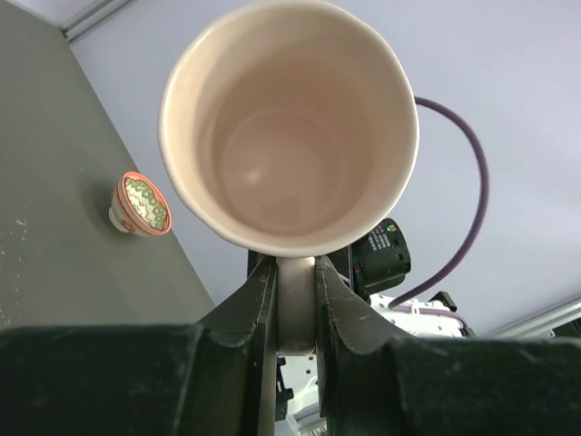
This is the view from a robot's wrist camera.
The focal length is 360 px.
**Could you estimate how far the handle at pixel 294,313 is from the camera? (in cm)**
12.6

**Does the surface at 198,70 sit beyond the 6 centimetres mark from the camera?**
Yes

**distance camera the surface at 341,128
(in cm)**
15.9

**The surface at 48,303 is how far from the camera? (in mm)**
393

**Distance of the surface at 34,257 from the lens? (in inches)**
16.0

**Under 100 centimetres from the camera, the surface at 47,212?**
Yes

